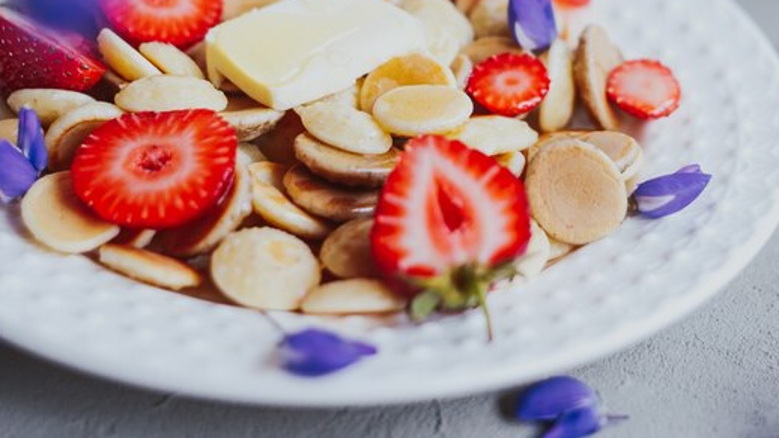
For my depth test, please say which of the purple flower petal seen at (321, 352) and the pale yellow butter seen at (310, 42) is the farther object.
pale yellow butter

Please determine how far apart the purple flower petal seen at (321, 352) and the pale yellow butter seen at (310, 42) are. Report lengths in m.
0.086

